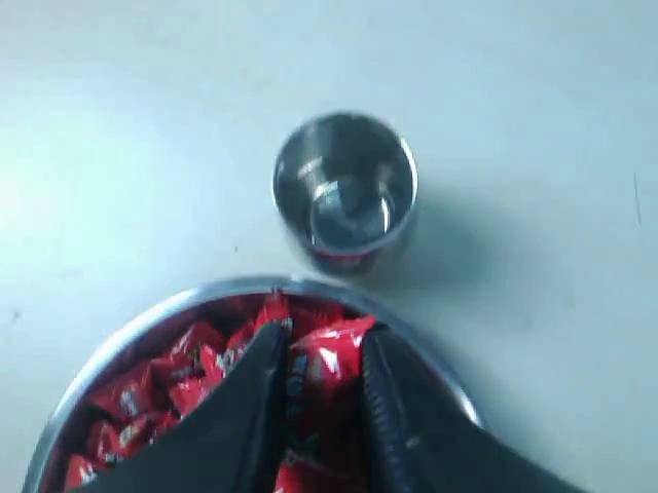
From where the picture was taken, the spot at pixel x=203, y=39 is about thirteen inches away.
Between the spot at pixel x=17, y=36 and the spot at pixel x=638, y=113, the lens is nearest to the spot at pixel x=638, y=113.
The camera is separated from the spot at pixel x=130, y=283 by twelve inches.
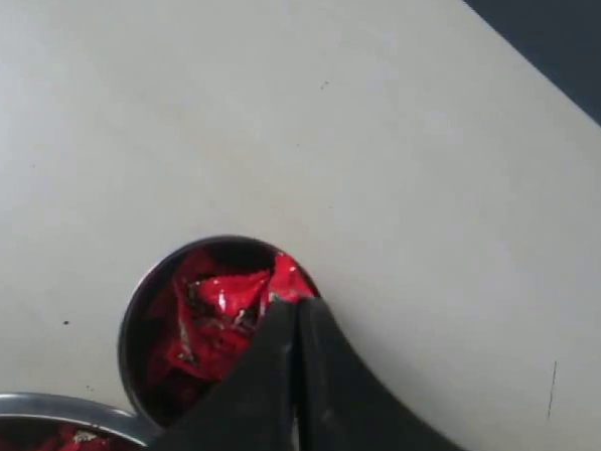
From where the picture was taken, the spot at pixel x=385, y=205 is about ten inches away.
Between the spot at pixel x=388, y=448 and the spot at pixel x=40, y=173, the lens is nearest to the spot at pixel x=388, y=448.
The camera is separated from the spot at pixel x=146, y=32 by ten inches.
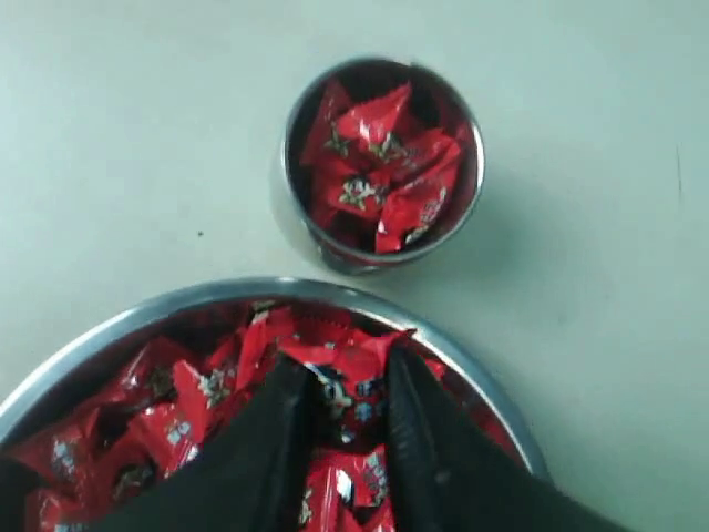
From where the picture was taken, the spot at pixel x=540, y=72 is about eleven inches away.
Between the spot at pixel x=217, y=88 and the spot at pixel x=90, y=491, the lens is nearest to the spot at pixel x=90, y=491.
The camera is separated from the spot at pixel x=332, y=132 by seven inches.
